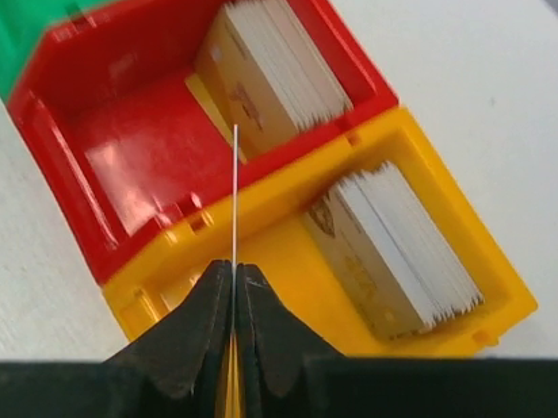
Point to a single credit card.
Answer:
[234, 229]

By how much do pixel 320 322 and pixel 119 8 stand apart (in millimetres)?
208

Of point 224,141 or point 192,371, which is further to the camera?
point 224,141

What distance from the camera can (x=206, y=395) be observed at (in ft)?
0.240

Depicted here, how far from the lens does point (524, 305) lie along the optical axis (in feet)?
0.860

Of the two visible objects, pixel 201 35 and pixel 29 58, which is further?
pixel 201 35

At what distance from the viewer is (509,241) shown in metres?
0.359

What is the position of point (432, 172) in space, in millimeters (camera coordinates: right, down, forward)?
(77, -19, 276)

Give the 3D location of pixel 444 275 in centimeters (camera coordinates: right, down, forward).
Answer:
(8.5, 3.4, 28.1)

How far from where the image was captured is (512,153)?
37.7 centimetres

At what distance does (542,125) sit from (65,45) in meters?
0.319

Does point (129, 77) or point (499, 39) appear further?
point (499, 39)

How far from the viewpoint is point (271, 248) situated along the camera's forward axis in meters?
0.327

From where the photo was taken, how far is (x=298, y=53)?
1.006ft

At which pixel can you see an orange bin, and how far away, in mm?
(394, 246), 283 mm

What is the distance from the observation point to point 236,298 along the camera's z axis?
12.6 cm

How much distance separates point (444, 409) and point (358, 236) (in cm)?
26.1

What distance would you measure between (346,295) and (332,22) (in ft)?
0.519

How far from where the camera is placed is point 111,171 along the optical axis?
0.325 metres

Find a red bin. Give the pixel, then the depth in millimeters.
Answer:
[274,71], 303 millimeters
